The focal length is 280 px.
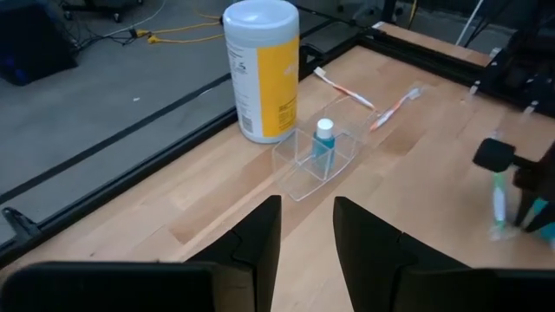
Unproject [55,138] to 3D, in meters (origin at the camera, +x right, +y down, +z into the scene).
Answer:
(-1.464, -0.135, 1.812)

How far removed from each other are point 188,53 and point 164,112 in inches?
33.28

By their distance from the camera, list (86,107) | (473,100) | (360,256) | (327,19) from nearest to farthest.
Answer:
(360,256), (473,100), (86,107), (327,19)

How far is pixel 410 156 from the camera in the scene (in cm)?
49.2

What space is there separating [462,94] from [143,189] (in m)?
0.67

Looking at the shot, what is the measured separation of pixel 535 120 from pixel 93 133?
216.8cm

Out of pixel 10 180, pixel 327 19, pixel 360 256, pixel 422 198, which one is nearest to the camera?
pixel 360 256

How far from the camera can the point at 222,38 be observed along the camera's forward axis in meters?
2.72

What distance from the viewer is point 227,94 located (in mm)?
2094

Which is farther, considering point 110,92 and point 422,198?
point 110,92

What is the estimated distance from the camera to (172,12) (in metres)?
3.13

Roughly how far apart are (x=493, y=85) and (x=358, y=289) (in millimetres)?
700

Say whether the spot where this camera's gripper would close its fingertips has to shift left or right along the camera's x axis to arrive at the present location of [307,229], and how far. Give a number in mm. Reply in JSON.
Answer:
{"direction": "right", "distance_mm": 29}

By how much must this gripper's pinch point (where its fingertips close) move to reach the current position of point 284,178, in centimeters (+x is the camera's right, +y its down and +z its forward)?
(-0.4, 1.4, 35.4)

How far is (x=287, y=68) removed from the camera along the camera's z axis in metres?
0.42

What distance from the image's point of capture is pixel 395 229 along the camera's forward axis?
0.252 feet

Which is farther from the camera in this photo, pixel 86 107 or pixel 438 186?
pixel 86 107

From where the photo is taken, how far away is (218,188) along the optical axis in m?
0.45

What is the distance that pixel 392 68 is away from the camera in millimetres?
684

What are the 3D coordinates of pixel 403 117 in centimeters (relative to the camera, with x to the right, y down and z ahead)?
(24.8, -8.4, 56.3)

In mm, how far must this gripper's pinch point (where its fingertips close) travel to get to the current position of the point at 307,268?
285

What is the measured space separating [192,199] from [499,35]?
3122 mm

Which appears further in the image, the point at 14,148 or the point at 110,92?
the point at 110,92

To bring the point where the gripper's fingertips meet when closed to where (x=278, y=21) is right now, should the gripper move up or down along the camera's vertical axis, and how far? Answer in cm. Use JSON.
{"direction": "up", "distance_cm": 20.2}

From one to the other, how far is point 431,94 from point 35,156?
2.14 metres

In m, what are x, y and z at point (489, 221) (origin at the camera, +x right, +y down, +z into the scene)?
(0.305, 0.091, 0.405)

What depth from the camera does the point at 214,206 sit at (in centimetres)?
42.9
